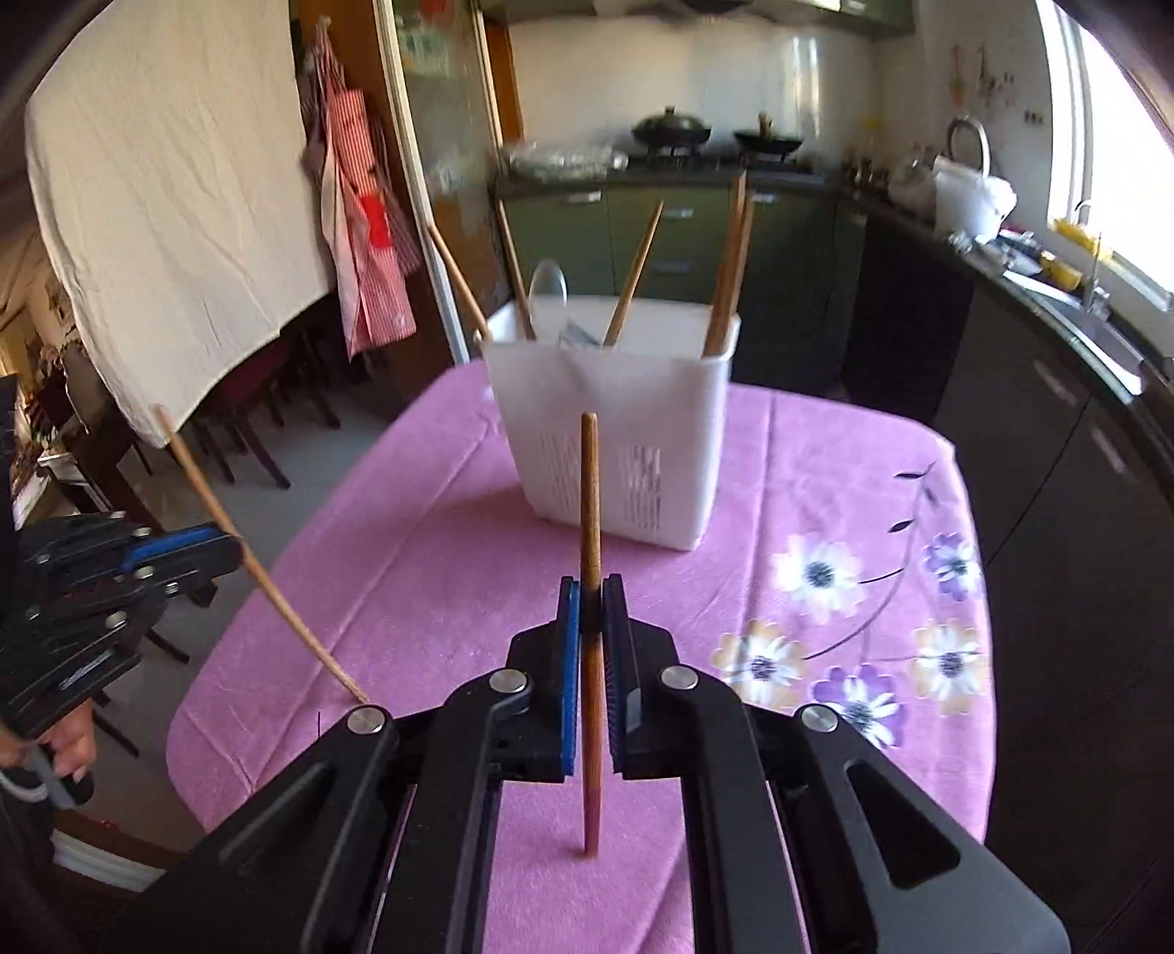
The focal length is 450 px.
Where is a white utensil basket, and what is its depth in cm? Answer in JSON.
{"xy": [658, 398], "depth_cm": 22.4}
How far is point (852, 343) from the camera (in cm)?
135.4
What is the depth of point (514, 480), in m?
0.388
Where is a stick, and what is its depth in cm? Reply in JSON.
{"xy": [221, 521], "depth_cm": 15.1}
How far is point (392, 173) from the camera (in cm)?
91.4
